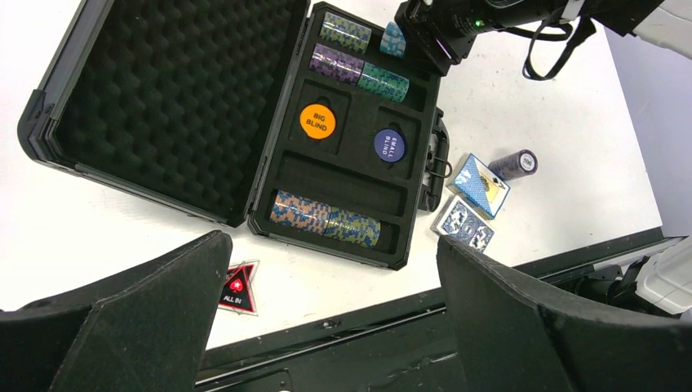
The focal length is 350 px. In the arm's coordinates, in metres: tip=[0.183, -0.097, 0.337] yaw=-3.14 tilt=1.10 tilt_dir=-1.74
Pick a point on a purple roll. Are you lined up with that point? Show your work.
Purple roll: pixel (332, 63)
Going straight down, the gripper lands at: (261, 257)
Error right in the picture ≈ 0.070 m
Error up in the picture ≈ 0.249 m
Picture right, in the arm's axes = (cos(yaw), sin(yaw)) = (cos(-3.14), sin(-3.14)) = (-1.000, -0.002)
Picture up, in the arm's axes = (-sin(yaw), cos(yaw)) = (0.002, -1.000)
Move = error right · picture right + error up · picture up = 0.070 · (-1.000, -0.002) + 0.249 · (0.002, -1.000) = (-0.070, -0.249) m
Target = tip + move = (0.183, -0.097) + (-0.070, -0.249) = (0.113, -0.346) m
Distance to move = √((-0.070)² + (-0.249)²) = 0.259 m
Lined up (within 0.02 m)? 0.259 ≥ 0.02, so no
